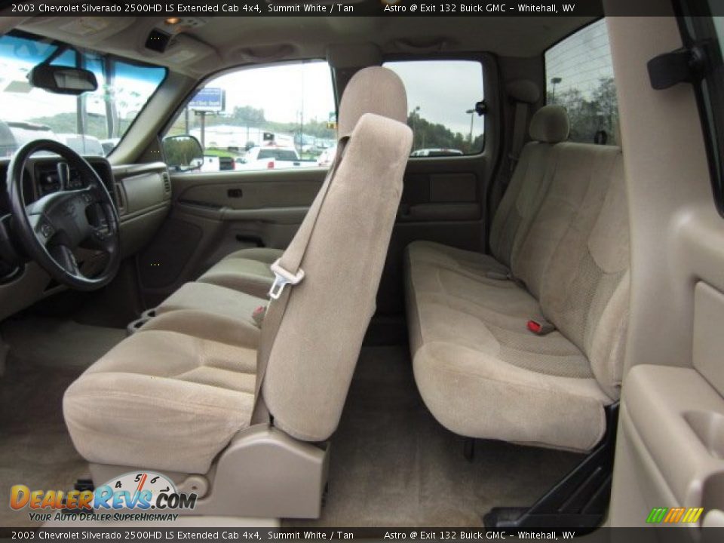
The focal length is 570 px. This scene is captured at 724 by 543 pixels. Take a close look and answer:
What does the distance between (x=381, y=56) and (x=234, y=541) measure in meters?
2.54

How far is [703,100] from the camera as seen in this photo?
1.06 meters

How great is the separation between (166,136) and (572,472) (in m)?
2.73

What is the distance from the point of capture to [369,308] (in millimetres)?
1287

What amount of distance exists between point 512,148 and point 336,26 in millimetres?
1193

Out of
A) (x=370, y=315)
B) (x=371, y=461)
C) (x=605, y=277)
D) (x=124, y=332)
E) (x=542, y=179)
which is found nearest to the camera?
(x=370, y=315)

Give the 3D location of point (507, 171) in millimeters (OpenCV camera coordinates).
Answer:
(834, -571, 3254)

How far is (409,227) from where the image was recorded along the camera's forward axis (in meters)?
3.27

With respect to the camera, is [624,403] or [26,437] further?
[26,437]

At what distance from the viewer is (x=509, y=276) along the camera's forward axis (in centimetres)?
264

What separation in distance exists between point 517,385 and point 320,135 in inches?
87.3

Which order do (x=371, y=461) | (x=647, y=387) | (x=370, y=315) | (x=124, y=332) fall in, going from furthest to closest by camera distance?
(x=124, y=332) → (x=371, y=461) → (x=370, y=315) → (x=647, y=387)

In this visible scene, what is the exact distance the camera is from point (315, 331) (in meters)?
1.25

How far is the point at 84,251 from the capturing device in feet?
6.89

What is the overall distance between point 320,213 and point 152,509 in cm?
84

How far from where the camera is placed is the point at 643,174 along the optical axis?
1.10m

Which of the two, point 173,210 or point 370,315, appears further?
point 173,210

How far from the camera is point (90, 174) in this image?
1994 mm

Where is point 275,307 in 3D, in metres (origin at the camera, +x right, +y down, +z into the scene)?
(-0.19, 0.08, 1.27)

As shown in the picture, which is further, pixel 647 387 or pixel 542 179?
pixel 542 179

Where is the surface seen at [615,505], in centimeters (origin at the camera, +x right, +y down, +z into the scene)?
(53, 49, 120)

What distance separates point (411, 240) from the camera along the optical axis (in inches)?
129

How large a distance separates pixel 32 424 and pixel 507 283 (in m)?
2.01
